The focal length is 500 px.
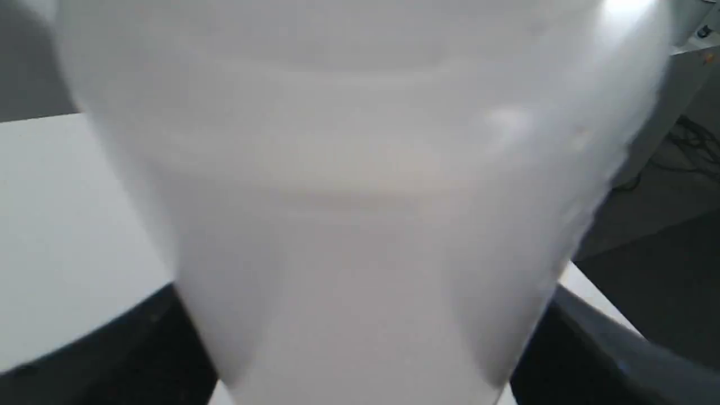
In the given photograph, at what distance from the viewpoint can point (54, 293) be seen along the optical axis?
353mm

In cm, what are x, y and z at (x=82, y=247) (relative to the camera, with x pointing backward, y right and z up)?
(-38.5, -21.1, -4.3)

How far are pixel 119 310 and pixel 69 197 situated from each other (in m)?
0.12

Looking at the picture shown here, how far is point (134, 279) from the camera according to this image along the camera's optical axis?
374 mm

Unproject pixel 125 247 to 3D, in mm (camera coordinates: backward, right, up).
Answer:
(-392, -182, -44)

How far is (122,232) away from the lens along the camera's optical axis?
401 mm

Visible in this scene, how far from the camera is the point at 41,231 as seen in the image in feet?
1.27

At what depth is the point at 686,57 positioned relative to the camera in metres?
1.34

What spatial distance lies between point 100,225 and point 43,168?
0.09 meters

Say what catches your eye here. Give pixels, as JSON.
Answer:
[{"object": "squeeze bottle", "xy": [360, 197]}]

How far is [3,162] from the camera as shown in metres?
0.43

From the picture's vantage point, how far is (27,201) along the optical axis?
1.328 feet

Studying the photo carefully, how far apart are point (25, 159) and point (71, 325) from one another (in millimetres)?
180

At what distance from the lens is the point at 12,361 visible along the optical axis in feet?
1.03

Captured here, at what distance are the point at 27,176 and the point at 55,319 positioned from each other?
14.7cm
